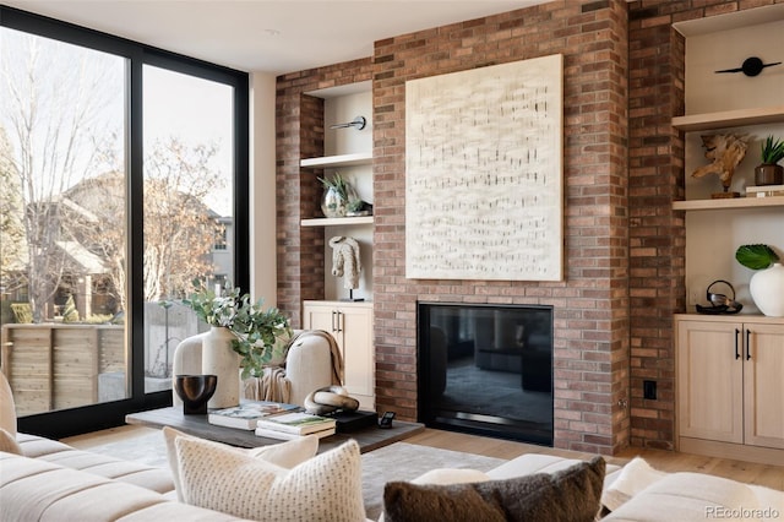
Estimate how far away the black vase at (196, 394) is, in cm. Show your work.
Endpoints: (175, 387), (216, 387)
Physical span ~ 19.4 cm
Span in the image = 216 - 175 = 41 px
Focal length ~ 720 px
Depth = focal length * physical span / span in the image = 720 * 19.4 / 41 = 340.7 cm
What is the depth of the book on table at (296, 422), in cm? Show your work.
Endpoints: (263, 418), (332, 428)
Physical span ~ 28.6 cm
Span in the image = sqrt((332 - 263)**2 + (428 - 418)**2) = 70 px
Depth = focal length * physical span / span in the image = 720 * 28.6 / 70 = 294.2 cm
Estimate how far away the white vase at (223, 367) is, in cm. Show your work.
Endpoints: (221, 326), (221, 408)
Physical span ~ 39.5 cm
Span in the image = 408 - 326 = 82 px
Depth = focal length * physical span / span in the image = 720 * 39.5 / 82 = 346.8 cm
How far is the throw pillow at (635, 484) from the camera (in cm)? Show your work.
Endpoints: (601, 503), (654, 468)
Physical span ~ 16.7 cm
Span in the image = sqrt((654 - 601)**2 + (503 - 468)**2) = 64 px
Depth = focal length * physical span / span in the image = 720 * 16.7 / 64 = 187.9 cm
